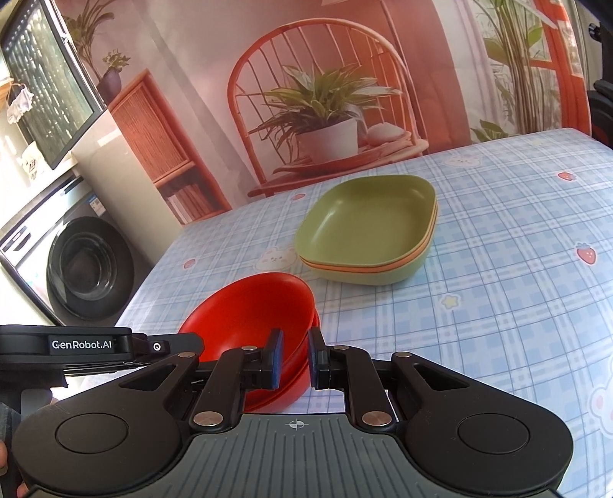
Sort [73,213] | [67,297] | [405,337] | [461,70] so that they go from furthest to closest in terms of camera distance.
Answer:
1. [73,213]
2. [67,297]
3. [461,70]
4. [405,337]

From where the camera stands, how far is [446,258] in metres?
0.253

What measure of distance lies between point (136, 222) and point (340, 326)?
4.515ft

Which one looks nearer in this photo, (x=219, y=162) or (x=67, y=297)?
(x=219, y=162)

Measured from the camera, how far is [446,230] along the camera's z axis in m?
0.280

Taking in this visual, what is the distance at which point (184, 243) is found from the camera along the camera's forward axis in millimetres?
576

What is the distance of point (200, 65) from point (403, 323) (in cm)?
65.3

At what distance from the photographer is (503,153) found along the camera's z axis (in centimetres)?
33.9

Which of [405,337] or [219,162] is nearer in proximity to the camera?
[405,337]

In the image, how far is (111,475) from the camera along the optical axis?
33mm

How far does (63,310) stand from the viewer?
3.025ft

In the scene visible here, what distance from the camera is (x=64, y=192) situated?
996 millimetres

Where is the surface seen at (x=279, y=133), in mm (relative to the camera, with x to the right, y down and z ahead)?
(-33, -307, 609)

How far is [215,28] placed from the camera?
0.439 m

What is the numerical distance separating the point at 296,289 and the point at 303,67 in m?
0.529

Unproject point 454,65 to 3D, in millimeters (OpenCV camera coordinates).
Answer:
(339, -426, 420)

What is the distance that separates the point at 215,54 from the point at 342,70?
280 mm

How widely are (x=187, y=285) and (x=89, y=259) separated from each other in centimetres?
110.3

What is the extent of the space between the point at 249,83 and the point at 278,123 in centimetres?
11.6

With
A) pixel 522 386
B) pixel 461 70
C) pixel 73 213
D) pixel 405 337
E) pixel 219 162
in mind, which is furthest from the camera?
pixel 73 213

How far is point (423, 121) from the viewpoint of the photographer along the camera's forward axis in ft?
1.744

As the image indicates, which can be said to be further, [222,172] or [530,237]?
[222,172]

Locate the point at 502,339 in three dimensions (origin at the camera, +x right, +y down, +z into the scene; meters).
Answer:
(0.156, 0.054, 0.168)
